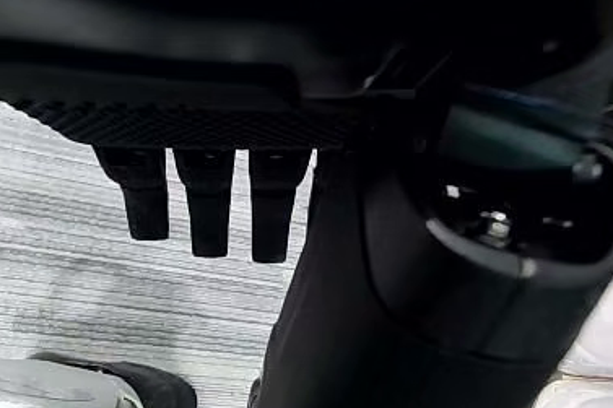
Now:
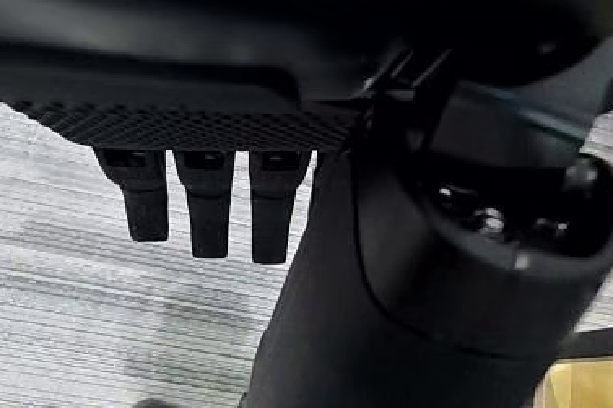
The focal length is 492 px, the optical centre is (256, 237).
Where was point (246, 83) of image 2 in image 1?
on the gripper
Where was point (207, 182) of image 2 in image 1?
on the gripper
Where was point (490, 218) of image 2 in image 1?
on the gripper
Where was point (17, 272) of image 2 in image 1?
out of view
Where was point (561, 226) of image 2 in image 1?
on the gripper
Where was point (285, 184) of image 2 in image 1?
on the gripper
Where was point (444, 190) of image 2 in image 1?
on the gripper
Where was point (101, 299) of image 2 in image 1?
out of view
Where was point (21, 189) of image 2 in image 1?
out of view
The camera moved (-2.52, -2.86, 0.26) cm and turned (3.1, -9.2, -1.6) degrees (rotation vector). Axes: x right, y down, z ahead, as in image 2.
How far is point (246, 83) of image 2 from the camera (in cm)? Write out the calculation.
Match in image 1: it moves with the camera, so can't triangulate
Depth by eye ~ 5.5 cm
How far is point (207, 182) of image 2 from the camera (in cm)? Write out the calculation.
Match in image 1: it moves with the camera, so can't triangulate
Depth by eye ~ 15.8 cm
